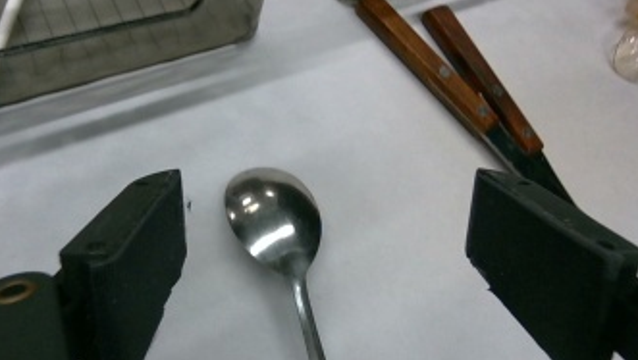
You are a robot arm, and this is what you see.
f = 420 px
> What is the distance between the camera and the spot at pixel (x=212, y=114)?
approx. 18.5cm
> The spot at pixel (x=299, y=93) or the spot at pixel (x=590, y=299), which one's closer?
the spot at pixel (x=590, y=299)
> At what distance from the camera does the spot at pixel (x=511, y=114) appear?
approx. 22.0cm
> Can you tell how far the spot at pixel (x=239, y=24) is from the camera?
approx. 18.8cm
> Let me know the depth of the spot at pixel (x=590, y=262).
approx. 7.0cm
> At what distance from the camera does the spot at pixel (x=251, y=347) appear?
approx. 15.2cm
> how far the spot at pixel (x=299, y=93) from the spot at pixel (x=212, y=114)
approx. 4.4cm
